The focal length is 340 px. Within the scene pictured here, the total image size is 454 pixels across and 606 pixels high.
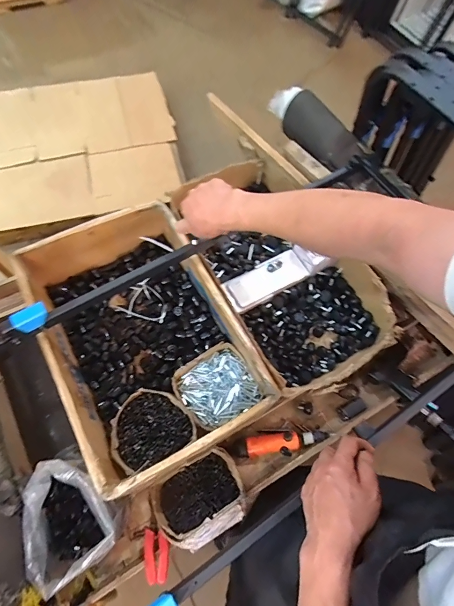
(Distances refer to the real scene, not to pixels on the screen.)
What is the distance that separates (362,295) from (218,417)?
449mm

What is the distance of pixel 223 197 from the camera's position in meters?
0.537

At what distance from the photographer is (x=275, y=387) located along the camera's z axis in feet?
2.068

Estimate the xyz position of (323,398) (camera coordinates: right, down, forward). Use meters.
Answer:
(0.235, 0.234, 0.842)

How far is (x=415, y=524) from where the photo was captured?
13.51 inches

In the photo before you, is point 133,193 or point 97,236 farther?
point 133,193

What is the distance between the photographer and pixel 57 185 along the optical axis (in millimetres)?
1747

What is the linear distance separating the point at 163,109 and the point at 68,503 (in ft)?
6.718

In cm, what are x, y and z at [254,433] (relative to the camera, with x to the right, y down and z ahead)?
(6.3, 29.3, 77.4)

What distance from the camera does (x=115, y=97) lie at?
207.8 centimetres

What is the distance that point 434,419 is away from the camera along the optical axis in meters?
0.746

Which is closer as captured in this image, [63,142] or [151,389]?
[151,389]

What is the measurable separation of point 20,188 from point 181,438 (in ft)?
5.251

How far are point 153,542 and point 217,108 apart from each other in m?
1.064

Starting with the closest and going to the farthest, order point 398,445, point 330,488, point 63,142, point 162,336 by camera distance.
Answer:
point 330,488, point 162,336, point 398,445, point 63,142

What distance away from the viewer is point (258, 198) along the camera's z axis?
489 mm

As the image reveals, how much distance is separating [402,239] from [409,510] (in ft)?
1.014

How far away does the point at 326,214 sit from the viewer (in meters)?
0.416

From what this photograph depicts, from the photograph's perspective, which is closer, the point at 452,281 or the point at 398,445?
the point at 452,281

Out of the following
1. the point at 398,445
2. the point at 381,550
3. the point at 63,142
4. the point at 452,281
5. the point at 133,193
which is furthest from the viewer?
the point at 63,142

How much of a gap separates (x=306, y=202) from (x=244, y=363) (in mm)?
407

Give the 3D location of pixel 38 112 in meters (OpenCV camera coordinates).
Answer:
(-1.149, -1.160, 2.098)

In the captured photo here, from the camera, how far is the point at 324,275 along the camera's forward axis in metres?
0.856
